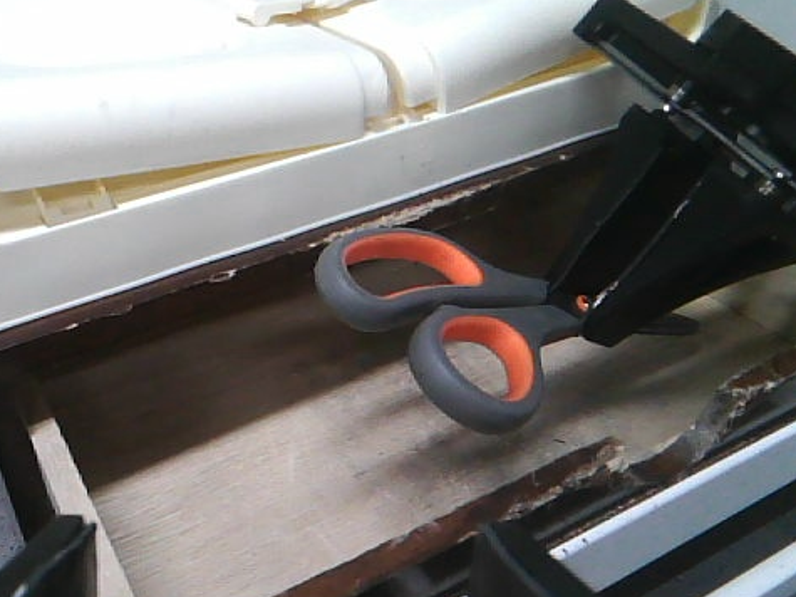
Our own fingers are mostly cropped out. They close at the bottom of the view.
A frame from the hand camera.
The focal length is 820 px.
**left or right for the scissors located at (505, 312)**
right

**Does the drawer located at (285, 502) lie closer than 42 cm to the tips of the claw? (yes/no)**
Yes.

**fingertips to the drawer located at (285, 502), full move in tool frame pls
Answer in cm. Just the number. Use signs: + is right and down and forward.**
0.3, 8.7, 16.3

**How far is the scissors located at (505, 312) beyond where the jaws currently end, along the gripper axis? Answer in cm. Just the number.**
15.2

